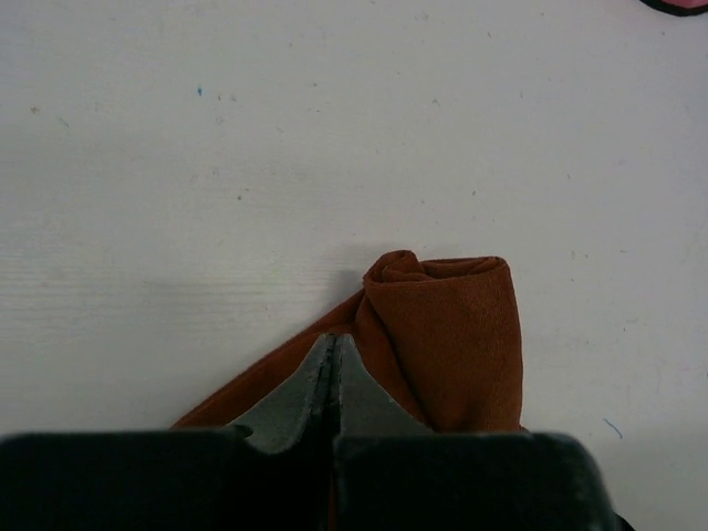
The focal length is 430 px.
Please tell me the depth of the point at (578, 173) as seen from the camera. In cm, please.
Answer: 35.4 centimeters
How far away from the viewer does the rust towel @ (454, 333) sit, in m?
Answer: 0.217 meters
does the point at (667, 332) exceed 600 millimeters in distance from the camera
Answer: no
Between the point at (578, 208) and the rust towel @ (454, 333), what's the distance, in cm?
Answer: 20.0 centimeters
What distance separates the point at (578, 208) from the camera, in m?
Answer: 0.347 meters
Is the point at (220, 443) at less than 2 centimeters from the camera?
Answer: no
